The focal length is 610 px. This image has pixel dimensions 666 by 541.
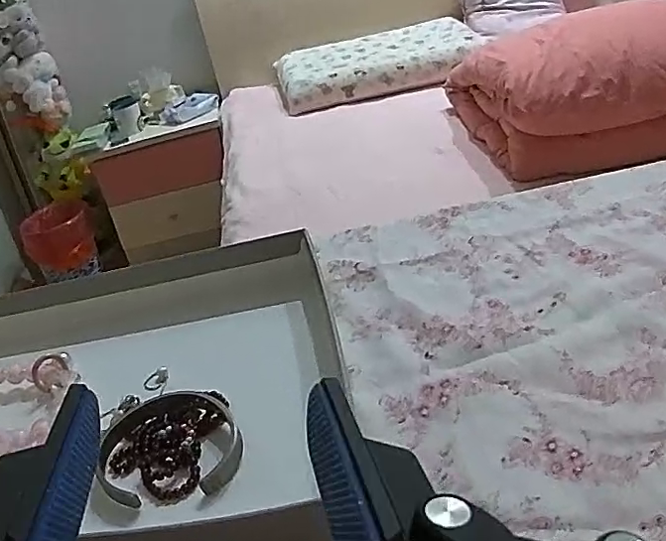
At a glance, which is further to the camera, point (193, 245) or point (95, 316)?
point (193, 245)

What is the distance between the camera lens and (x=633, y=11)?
1.136 metres

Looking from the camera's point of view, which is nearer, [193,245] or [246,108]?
[246,108]

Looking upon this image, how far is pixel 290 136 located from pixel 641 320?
1.387m

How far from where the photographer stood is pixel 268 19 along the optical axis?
1999mm

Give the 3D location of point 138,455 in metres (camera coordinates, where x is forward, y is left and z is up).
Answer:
(0.259, 0.085, -0.085)

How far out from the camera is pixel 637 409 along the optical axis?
0.778 ft

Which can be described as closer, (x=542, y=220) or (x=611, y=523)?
(x=611, y=523)

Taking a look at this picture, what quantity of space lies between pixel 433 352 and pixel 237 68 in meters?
1.951

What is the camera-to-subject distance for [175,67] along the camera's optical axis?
2.096m

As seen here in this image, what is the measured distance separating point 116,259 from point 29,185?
0.476m

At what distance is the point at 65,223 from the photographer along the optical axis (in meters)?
1.888

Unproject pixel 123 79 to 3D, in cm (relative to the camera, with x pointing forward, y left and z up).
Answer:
(208.8, 75.5, 70.7)

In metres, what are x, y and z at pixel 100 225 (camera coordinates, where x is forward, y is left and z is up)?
(2.059, 0.818, 0.157)

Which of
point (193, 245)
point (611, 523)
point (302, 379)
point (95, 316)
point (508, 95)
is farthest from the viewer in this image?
point (193, 245)

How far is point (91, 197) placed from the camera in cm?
203.3

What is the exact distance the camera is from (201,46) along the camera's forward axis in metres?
2.075

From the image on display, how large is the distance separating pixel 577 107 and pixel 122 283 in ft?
3.053

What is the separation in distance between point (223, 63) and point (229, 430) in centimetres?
197.4

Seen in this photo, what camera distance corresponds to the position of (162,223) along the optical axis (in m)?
2.001

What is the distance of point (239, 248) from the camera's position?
369 mm

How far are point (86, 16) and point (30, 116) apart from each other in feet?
1.410

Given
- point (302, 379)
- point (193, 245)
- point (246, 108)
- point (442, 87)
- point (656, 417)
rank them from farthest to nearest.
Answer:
point (193, 245)
point (246, 108)
point (442, 87)
point (302, 379)
point (656, 417)
